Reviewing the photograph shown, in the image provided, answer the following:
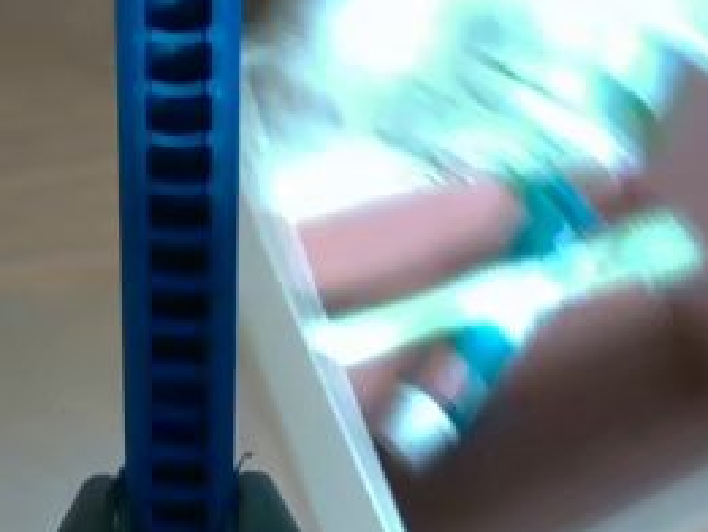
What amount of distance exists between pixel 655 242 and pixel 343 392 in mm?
179

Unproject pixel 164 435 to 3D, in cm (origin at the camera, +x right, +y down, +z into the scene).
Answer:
(-1.8, 1.6, 8.5)

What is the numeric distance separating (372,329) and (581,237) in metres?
0.11

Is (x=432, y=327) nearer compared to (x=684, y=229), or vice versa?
(x=432, y=327)

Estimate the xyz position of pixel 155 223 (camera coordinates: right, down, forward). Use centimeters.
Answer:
(-1.8, -0.4, 7.8)

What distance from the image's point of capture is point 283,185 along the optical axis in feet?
0.92

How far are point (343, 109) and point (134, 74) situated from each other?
17.0cm

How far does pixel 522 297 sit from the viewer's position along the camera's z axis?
0.38 meters

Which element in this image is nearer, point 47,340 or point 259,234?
point 259,234

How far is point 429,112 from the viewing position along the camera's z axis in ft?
0.73

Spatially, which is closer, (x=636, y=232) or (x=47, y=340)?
(x=47, y=340)

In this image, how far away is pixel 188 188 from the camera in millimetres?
77

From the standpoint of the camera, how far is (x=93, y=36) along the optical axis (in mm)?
351

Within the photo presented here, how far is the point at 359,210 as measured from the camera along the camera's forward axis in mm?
385

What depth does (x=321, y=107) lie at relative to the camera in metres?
0.25

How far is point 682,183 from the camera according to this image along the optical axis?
395 millimetres

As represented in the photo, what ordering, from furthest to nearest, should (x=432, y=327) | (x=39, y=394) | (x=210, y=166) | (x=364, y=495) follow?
(x=432, y=327)
(x=39, y=394)
(x=364, y=495)
(x=210, y=166)

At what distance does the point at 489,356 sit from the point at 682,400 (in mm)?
102

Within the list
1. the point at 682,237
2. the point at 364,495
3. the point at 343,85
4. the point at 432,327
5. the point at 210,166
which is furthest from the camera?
the point at 682,237

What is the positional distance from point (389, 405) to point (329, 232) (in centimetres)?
7.5

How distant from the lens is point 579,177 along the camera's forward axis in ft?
1.39

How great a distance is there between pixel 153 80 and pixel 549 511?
31.9 cm

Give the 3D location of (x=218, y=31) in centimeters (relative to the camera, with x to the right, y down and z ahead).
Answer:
(-1.1, -2.0, 7.3)
